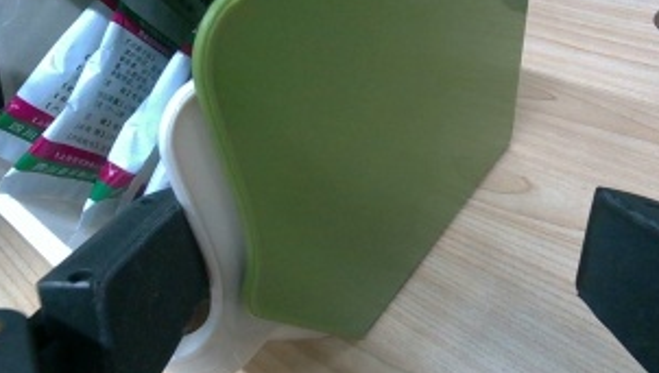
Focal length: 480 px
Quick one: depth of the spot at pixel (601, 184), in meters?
about 0.195 m
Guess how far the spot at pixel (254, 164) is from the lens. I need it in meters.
about 0.089 m
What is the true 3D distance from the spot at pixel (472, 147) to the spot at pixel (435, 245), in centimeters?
about 4.2 cm
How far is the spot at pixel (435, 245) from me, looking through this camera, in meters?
about 0.189 m
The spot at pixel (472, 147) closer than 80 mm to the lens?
no
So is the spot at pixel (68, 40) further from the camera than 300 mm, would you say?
no
